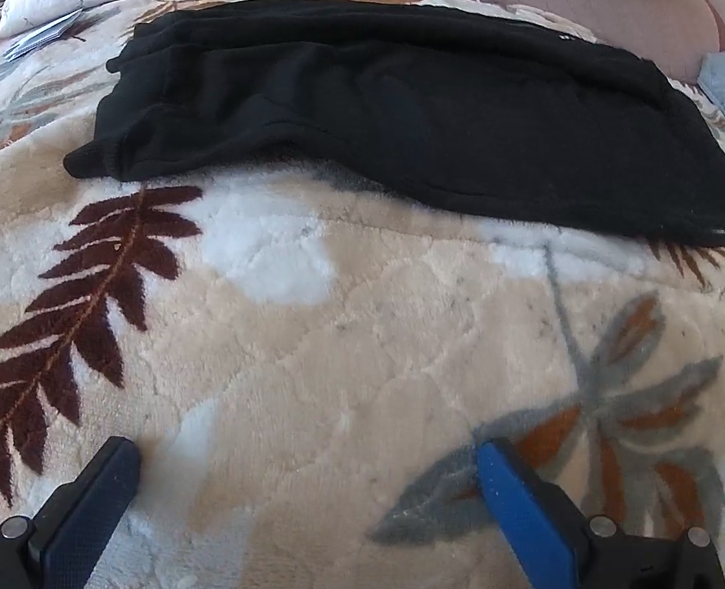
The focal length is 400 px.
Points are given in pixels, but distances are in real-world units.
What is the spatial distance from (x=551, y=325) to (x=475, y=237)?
44mm

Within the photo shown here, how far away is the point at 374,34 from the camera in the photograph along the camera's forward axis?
220mm

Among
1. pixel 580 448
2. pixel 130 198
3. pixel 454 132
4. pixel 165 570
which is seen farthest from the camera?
pixel 454 132

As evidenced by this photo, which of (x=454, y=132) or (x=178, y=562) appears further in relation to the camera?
(x=454, y=132)

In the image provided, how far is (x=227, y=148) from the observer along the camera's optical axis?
0.442 ft

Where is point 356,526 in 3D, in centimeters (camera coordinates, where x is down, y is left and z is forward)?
(6.1, 0.0, 9.3)

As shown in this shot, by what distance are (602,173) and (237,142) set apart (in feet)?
0.632

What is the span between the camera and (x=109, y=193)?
5.53 inches

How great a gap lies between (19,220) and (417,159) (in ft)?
0.575

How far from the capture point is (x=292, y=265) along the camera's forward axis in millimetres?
129

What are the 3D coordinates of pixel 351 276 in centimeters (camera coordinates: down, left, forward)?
(-0.6, 0.4, 13.1)

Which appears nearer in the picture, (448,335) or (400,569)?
(400,569)

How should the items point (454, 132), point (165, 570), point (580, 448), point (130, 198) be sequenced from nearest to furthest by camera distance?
point (165, 570), point (580, 448), point (130, 198), point (454, 132)

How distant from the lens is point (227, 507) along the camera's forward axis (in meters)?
0.090

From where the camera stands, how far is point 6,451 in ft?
0.267

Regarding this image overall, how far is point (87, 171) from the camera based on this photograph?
14.1cm

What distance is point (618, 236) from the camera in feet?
0.547

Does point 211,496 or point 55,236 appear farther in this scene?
point 55,236

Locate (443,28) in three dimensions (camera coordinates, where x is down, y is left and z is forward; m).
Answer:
(-0.183, -0.062, 0.227)

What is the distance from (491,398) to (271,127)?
0.392 feet

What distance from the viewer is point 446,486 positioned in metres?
0.101

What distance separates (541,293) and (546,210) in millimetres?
42

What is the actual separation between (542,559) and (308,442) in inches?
2.69
